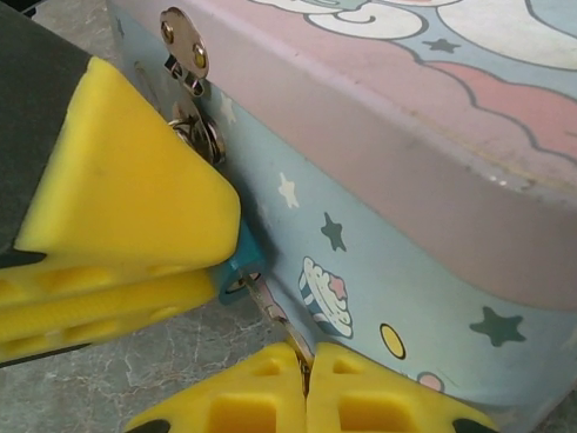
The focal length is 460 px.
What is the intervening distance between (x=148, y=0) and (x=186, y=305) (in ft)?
0.227

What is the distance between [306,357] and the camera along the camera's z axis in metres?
0.087

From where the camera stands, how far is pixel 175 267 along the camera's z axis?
0.084 meters

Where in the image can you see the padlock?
[243, 259]

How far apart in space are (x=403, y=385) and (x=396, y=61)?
0.165 ft

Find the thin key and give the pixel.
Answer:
(276, 318)

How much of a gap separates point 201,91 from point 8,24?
0.122 feet

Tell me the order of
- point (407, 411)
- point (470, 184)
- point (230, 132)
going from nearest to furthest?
point (470, 184), point (407, 411), point (230, 132)

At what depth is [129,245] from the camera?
0.073m

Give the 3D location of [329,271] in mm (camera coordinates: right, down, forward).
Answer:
(8, 10, 87)

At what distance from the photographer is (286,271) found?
0.102m

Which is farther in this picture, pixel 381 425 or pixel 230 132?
pixel 230 132

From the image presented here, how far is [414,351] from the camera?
0.242 ft

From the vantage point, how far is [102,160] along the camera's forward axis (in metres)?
0.071

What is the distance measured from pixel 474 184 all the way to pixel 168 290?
7.0 cm

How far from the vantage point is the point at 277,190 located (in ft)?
0.298

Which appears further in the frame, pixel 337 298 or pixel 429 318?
pixel 337 298

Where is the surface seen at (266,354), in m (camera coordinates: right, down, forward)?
(-0.004, 0.026, 0.087)

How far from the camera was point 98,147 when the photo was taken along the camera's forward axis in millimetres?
71
